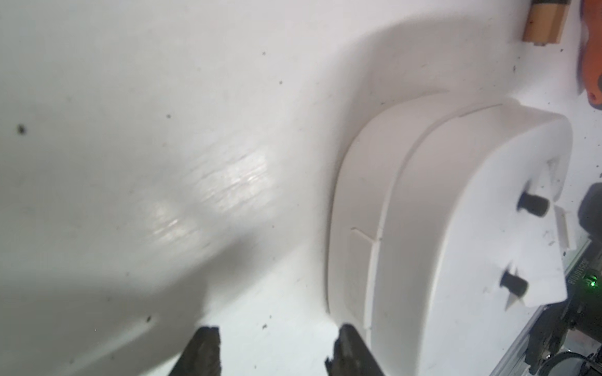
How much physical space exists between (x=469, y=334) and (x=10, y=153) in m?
0.137

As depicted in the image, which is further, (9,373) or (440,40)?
(440,40)

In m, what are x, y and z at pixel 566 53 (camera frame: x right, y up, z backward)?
(0.157, 0.076, -0.210)

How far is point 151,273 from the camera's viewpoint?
0.085 meters

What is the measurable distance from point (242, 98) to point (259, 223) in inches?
1.39

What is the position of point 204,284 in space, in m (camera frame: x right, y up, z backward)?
(-0.027, -0.024, -0.097)

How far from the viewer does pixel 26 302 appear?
6.9cm

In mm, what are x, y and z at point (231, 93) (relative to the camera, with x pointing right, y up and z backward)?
(-17, 21, -79)

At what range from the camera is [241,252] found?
10.1 cm

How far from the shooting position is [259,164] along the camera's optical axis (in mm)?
92

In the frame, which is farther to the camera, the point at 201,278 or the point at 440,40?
the point at 440,40

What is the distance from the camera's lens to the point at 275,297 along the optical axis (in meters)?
0.118

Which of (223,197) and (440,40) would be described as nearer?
(223,197)

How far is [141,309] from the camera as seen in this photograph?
87 mm

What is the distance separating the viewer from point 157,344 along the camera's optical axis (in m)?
0.094

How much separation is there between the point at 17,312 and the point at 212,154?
0.159ft

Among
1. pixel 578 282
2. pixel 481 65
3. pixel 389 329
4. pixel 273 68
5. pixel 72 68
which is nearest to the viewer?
pixel 72 68

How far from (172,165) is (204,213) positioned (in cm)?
1.6

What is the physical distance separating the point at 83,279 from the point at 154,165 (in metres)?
0.027

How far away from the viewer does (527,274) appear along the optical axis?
5.40 inches

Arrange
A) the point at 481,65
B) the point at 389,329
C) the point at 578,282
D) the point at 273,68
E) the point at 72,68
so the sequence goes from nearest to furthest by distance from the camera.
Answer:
the point at 72,68, the point at 273,68, the point at 389,329, the point at 481,65, the point at 578,282

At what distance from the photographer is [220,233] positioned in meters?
0.093
